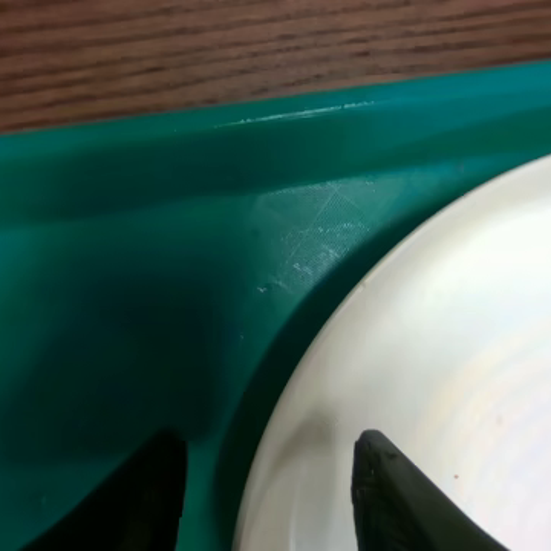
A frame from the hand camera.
Q: How much approach distance remains between the fingertips and the plate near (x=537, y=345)?
A: The plate is 1.2 in ahead.
Q: After a 0.6 in push forward along its pointing axis, is the end effector still shy of the turquoise tray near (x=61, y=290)? Return a boolean.
A: true
Q: how much to nudge the hand left or right for the plate
A: 2.6 in right, roughly.
Q: on the wrist cam picture how far up or down is the plate from where the fingers aim
A: 0.2 in up relative to the gripper axis.
Q: Which way and how far, horizontally and vertically, to line the fingers up with the turquoise tray?
A: 1.9 in left and 0.7 in up in the end effector's frame.
